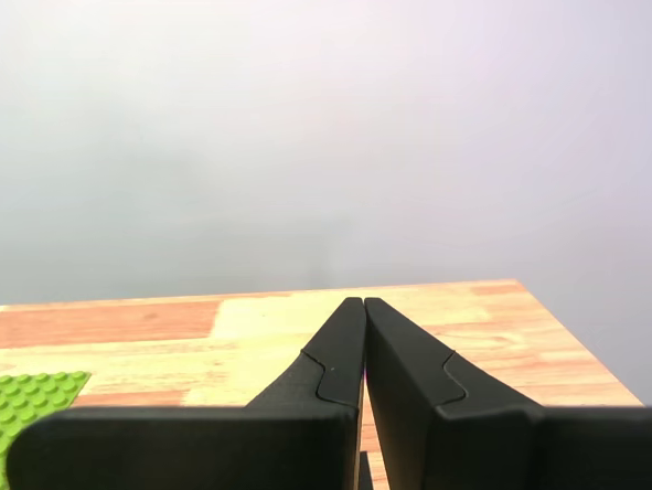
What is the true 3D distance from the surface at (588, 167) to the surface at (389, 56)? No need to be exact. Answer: Roughly 0.54 metres in a straight line.
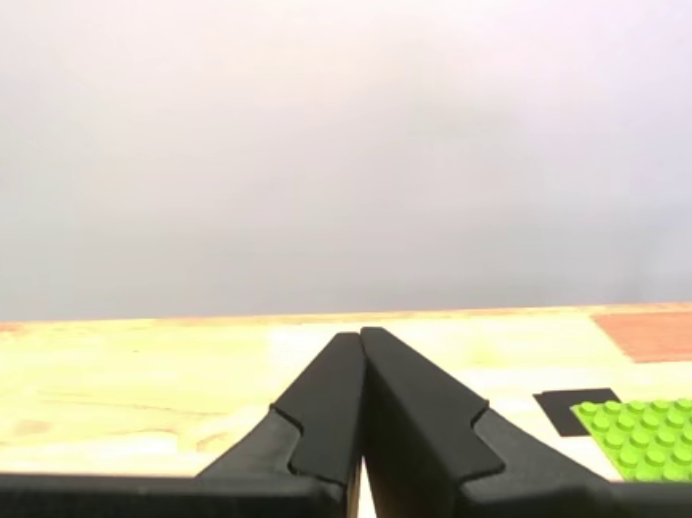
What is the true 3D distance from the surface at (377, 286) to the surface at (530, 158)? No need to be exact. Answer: Roughly 0.33 metres in a straight line.
